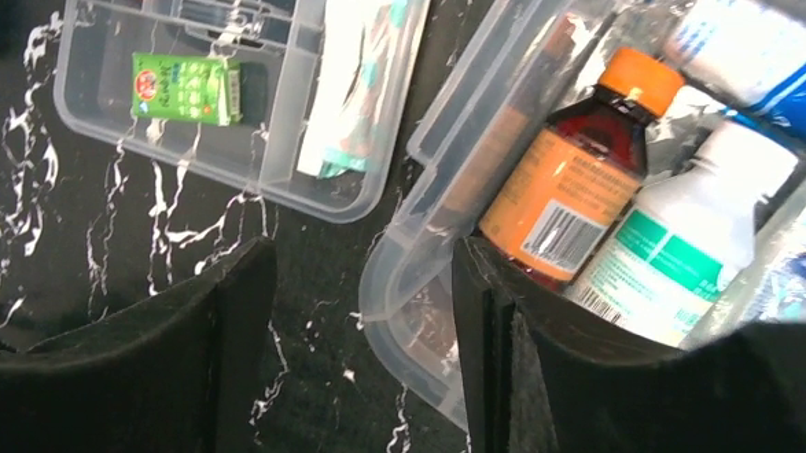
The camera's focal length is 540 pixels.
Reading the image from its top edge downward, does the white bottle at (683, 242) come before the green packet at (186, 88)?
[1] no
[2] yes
[1]

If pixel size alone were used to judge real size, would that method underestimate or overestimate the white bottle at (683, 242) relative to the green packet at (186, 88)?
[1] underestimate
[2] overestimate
[2]

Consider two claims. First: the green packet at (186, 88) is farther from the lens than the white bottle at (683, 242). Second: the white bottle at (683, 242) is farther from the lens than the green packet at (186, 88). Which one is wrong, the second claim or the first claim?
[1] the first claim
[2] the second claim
[2]

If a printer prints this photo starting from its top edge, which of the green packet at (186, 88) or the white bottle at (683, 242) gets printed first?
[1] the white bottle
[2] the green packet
[2]

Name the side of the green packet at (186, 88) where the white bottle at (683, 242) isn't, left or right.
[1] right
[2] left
[2]

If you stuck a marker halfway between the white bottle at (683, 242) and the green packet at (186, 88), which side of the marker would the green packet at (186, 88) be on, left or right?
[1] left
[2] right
[1]

